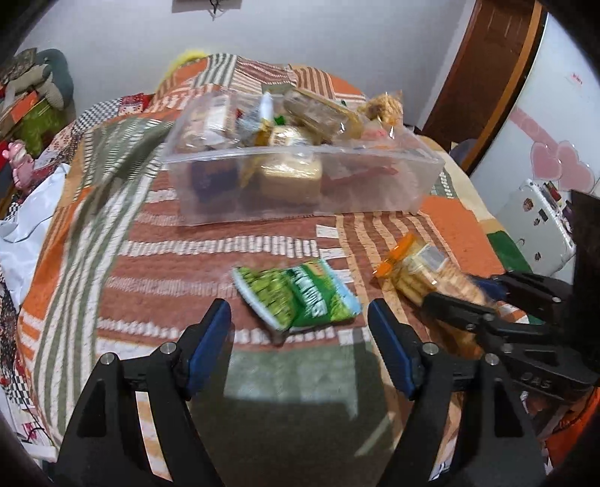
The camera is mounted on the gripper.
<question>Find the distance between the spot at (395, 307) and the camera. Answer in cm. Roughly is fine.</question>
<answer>approximately 15 centimeters</answer>
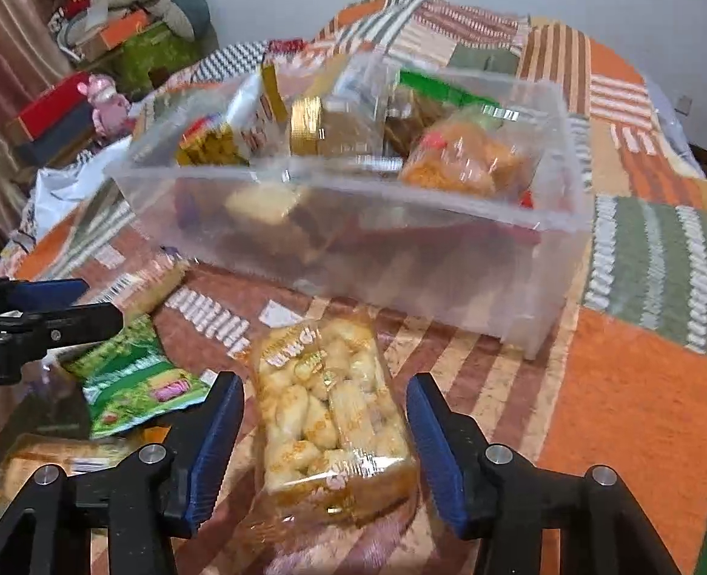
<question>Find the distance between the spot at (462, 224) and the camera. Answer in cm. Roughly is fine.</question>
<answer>approximately 12 centimeters</answer>
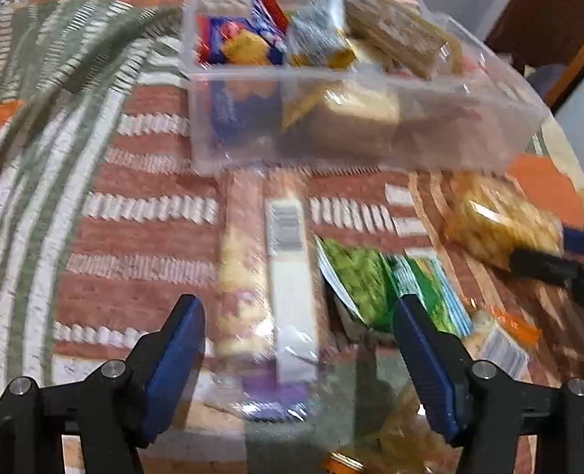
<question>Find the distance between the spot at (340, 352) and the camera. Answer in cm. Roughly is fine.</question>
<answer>approximately 15 centimeters</answer>
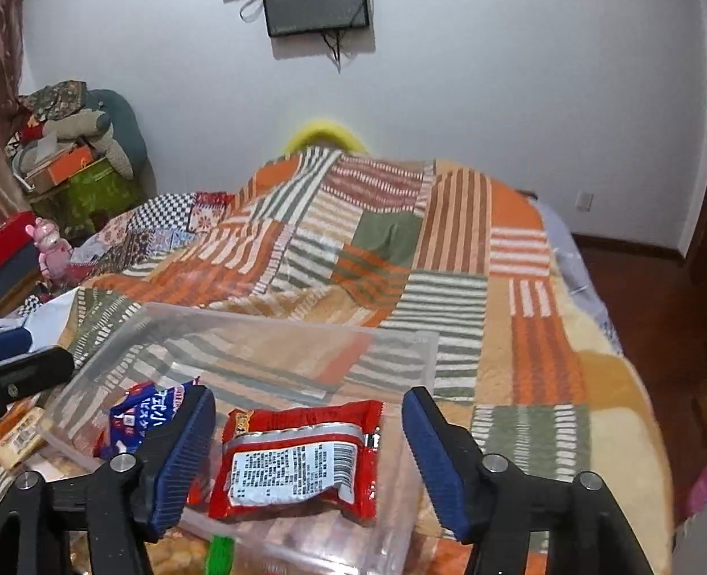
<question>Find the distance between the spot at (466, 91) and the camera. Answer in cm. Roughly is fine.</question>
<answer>approximately 124 centimeters</answer>
